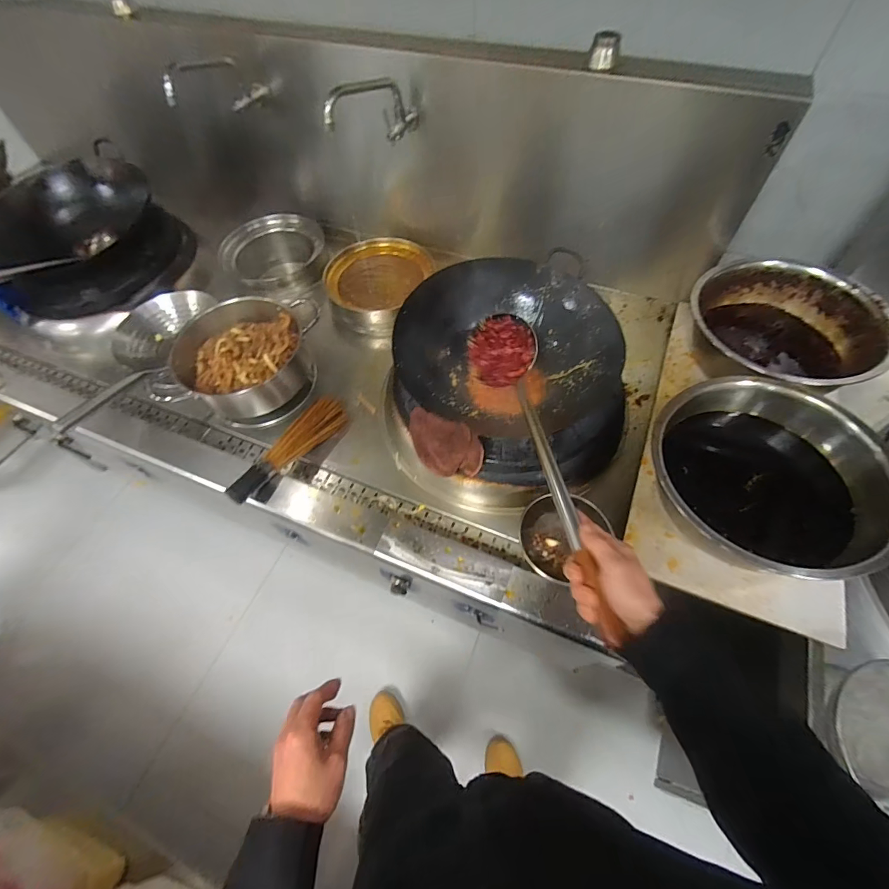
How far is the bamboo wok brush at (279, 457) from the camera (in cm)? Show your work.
Edges: (233, 501), (340, 404)
Actual size across the view ≈ 31.2 cm
Size in pixels = √((340 - 233)² + (501 - 404)²) = 144 px
Focal length ≈ 420 px
Depth = focal length · actual size / size in pixels = 420 · 31.2 / 144 = 91.0 cm
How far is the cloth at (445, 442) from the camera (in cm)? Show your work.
Edges: (407, 430), (483, 460)
Actual size across the view ≈ 14.4 cm
Size in pixels = √((483 - 407)² + (460 - 430)²) = 82 px
Depth = focal length · actual size / size in pixels = 420 · 14.4 / 82 = 73.8 cm
